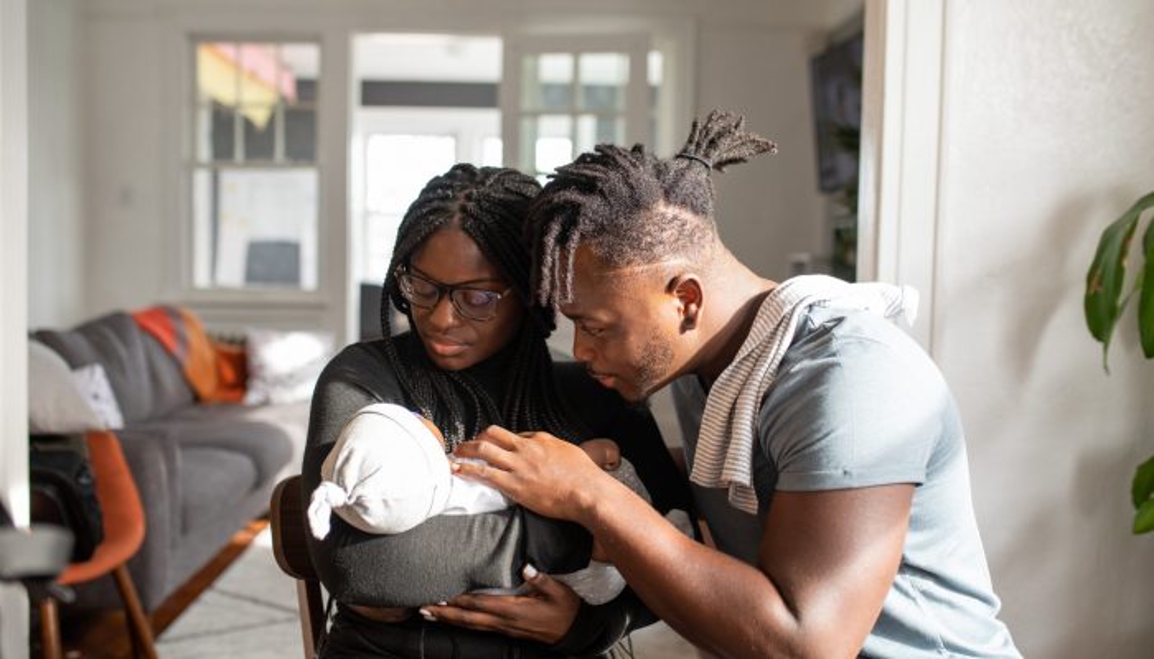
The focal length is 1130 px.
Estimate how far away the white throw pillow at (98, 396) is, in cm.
463.7
